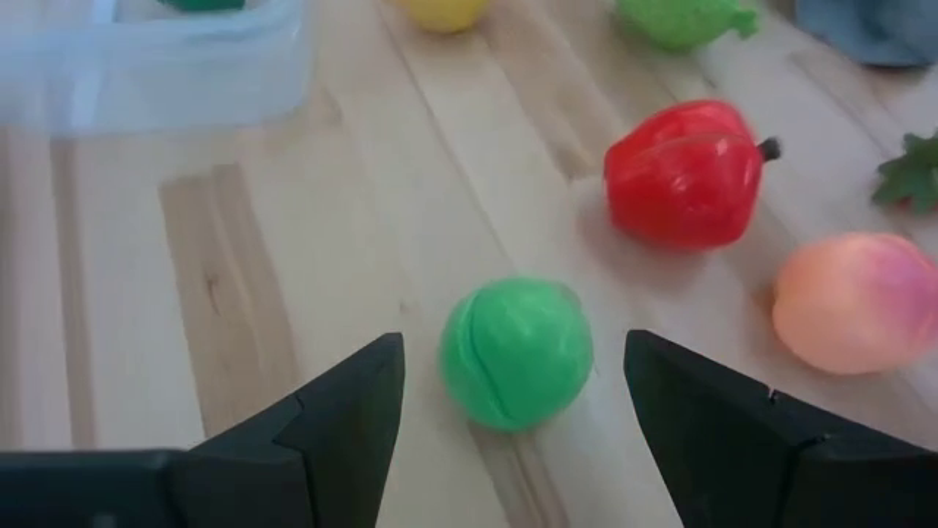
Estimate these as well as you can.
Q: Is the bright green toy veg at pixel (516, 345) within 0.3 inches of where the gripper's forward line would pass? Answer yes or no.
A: no
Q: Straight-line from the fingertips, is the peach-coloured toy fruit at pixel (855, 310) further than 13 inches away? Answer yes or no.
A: no
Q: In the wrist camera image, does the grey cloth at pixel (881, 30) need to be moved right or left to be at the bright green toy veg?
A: left
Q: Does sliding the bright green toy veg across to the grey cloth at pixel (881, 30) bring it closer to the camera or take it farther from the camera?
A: farther
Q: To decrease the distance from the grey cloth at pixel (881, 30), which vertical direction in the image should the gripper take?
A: up
